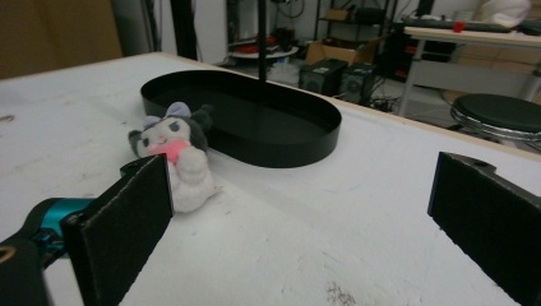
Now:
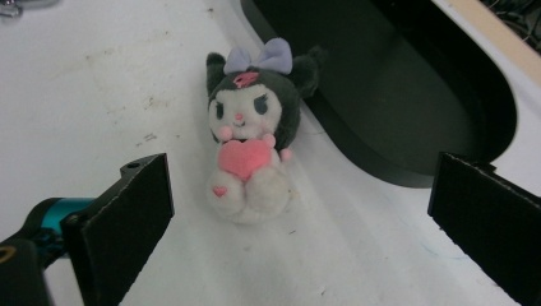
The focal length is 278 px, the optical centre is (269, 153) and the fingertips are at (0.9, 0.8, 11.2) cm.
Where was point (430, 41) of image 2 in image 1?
[280, 103]
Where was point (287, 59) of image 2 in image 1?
[186, 109]
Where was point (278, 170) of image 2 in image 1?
[197, 151]
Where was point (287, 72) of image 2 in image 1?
[188, 116]
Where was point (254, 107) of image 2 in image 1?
[170, 129]
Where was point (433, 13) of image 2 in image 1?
[273, 88]
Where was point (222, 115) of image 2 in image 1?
[148, 143]
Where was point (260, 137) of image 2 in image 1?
[179, 141]
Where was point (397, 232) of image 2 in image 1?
[304, 189]
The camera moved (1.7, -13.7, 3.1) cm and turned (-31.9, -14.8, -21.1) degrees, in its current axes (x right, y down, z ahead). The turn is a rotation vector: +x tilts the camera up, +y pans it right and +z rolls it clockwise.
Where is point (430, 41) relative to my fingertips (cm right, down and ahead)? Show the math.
In image 1: (280, 103)
Lens distortion: small
Corrected for the turn = (280, 103) rotated by (31.9, 14.8, 21.1) degrees = (432, -77)
Disparity in y = -77 - 41 = -118 px
Pixels from centre = -77 - 153 = -230 px
Depth = (focal length * move down - pixels from centre * move ahead) / disparity = (278 * (-13.7) - (-230) * 3.1) / (-118) = (-3808.6 - (-713)) / (-118) = -3095.6 / (-118) = 26.2 cm
Right of the camera ~ 15.3 cm
Down from the camera ~ -10.7 cm
From the fingertips = (right, down, depth) - fingertips = (15.3, -10.7, 26.2) - (0.9, 0.8, 11.2) = (14.4, -11.5, 15.0) cm
Between the fingers? no
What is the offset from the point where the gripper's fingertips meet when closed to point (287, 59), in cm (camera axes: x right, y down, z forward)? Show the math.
In image 1: (186, 109)
Lens distortion: small
Corrected for the turn = (186, 109) rotated by (31.9, 14.8, 21.1) degrees = (308, -103)
Disparity in y = -103 - 59 = -162 px
Pixels from centre = -103 - 153 = -256 px
Depth = (focal length * move down - pixels from centre * move ahead) / disparity = (278 * (-13.7) - (-256) * 3.1) / (-162) = (-3808.6 - (-793.6)) / (-162) = -3015 / (-162) = 18.6 cm
Right of the camera = (x - centre x) * depth / focal length = (287 - 269) * 18.6 / 278 = 1.2 cm
Down from the camera = (y - centre y) * depth / focal length = (59 - 153) * 18.6 / 278 = -6.3 cm
From the fingertips = (right, down, depth) - fingertips = (1.2, -6.3, 18.6) - (0.9, 0.8, 11.2) = (0.3, -7.1, 7.4) cm
Between the fingers? no
